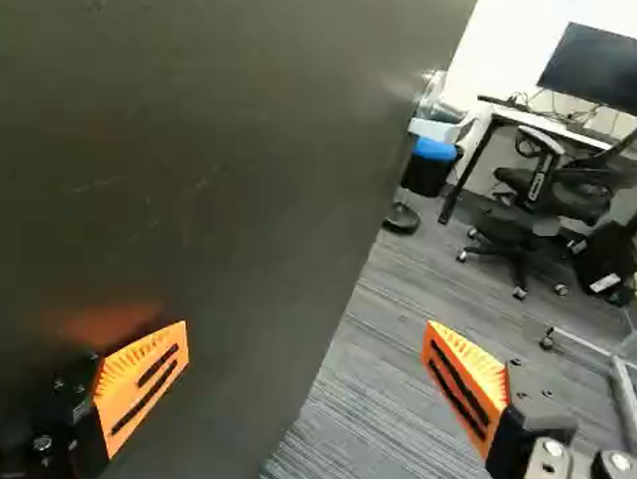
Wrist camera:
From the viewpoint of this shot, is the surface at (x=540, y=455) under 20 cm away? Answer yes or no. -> Yes
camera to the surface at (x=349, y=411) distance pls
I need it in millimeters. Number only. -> 1093
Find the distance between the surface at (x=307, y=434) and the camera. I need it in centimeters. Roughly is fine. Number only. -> 99
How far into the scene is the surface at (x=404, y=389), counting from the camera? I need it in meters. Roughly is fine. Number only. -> 1.22
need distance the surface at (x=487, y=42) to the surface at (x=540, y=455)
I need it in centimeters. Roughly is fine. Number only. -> 288
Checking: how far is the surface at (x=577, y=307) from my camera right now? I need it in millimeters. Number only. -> 1958
